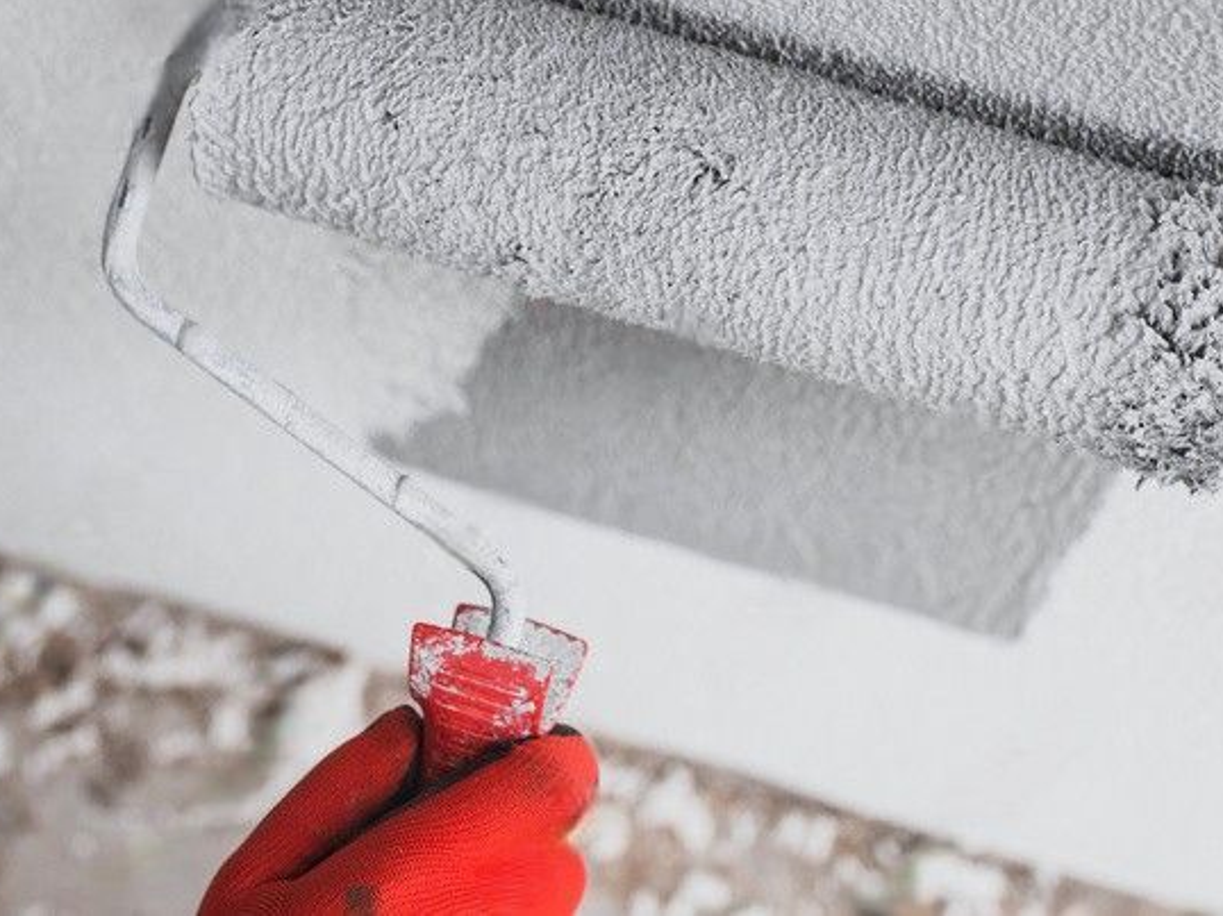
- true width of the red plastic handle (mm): 31
